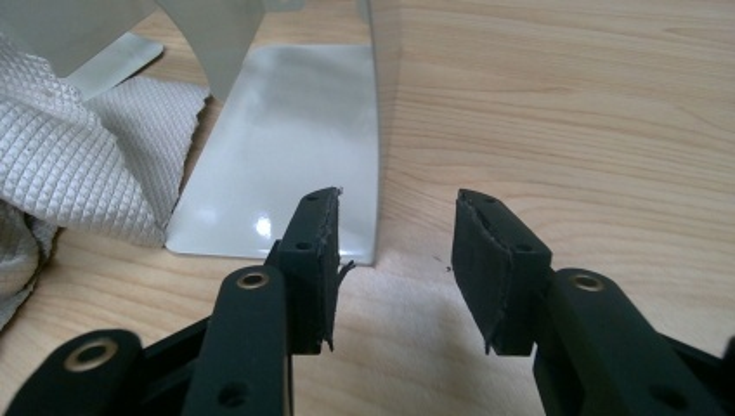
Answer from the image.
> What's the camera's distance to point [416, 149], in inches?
6.4 inches
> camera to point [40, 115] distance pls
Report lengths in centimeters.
12.7 centimeters
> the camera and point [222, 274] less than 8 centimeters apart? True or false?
false
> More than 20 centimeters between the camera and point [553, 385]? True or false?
false
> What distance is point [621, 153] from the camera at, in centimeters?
15.1 centimeters
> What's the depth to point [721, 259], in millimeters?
122 millimeters
